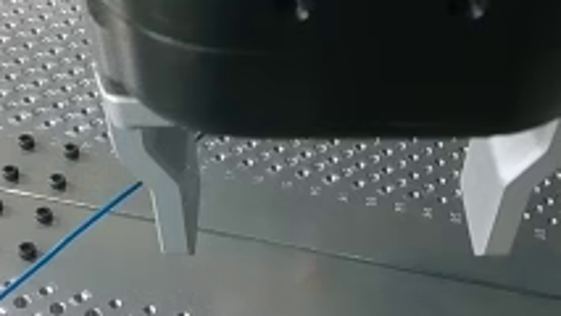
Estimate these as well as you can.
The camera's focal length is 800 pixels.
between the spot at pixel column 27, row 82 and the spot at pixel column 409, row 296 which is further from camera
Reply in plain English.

Between the spot at pixel column 27, row 82 and the spot at pixel column 409, row 296, the more distant from the lens is the spot at pixel column 27, row 82.

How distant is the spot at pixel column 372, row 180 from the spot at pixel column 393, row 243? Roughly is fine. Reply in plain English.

A string stretched from the spot at pixel column 393, row 243 to the spot at pixel column 372, row 180 would measure 6 cm.

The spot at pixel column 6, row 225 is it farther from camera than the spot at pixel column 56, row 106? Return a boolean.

false

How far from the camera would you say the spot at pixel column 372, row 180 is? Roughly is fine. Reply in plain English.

Seen from the camera, the spot at pixel column 372, row 180 lies at a depth of 57 cm.

